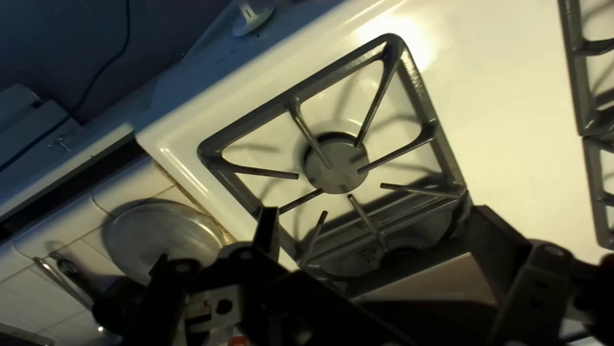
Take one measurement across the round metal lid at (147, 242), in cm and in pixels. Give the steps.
Physical size ≈ 14.8 cm
Edges: (110, 254), (213, 223)
Size in the image = √((213 − 110)² + (254 − 223)²) = 108 px
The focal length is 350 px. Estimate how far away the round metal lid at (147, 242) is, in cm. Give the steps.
Distance = focal length × physical size ÷ size in the image = 350 × 14.8 ÷ 108 = 48.0 cm
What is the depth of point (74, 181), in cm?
49.3
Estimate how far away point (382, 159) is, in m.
0.438
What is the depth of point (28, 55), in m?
1.223
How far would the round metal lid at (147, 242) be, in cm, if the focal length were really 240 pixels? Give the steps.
Distance = focal length × physical size ÷ size in the image = 240 × 14.8 ÷ 108 = 32.9 cm
